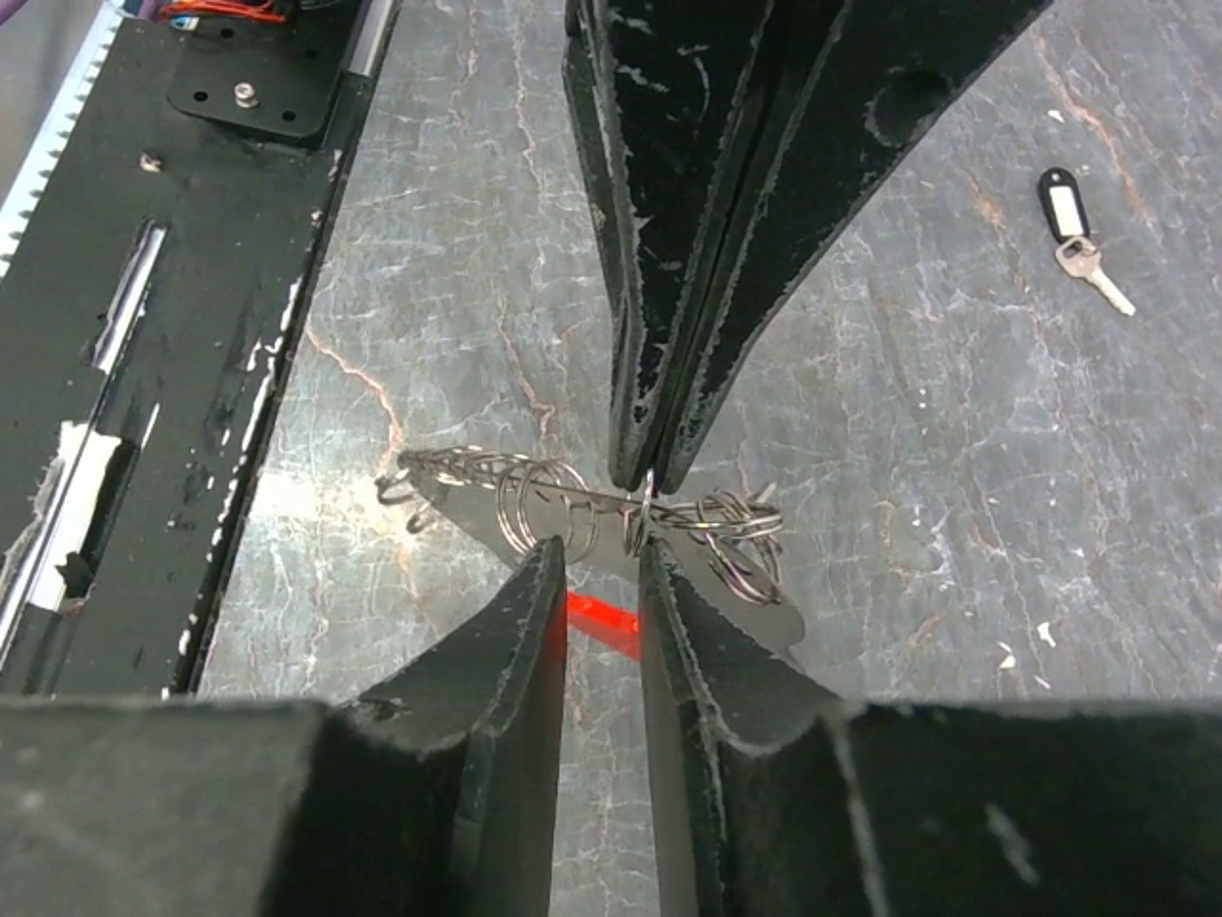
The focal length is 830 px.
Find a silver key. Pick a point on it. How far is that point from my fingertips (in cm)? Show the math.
Where the fingertips would meet: pixel (602, 554), depth ≈ 15.0 cm
Silver key: pixel (1077, 256), depth ≈ 45.2 cm
Ahead = object depth − fingertip depth = 45.2 − 15.0 = 30.2 cm
Right of the fingertips ≈ 25.9 cm
Down from the fingertips ≈ -12.9 cm
Distance = √(ahead² + right² + down²) = √(30.2² + 25.9² + (-12.9)²) = 41.8 cm
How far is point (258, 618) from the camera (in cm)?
31.5
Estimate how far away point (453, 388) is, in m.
0.36
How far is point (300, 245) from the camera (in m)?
0.37
